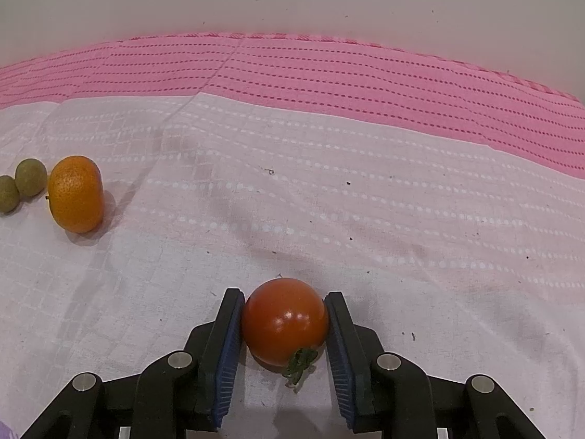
What's the actual width across the red tomato? Round it. Answer: About 3cm across.
